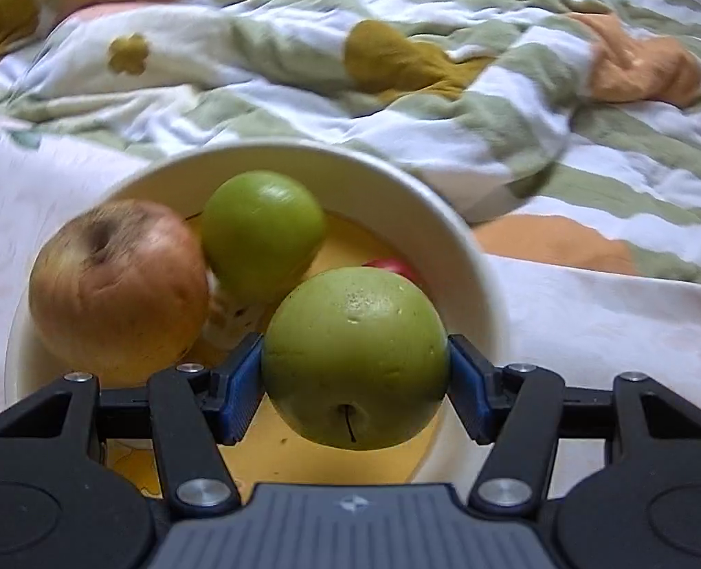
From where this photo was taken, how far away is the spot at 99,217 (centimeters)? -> 17.6 cm
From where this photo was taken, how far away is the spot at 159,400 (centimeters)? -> 8.6 cm
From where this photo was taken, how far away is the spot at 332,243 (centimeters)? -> 23.4 cm
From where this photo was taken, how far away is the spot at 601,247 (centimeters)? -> 40.5 cm
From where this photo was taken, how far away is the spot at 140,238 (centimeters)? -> 16.5 cm
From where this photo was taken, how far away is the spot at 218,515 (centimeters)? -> 5.9 cm
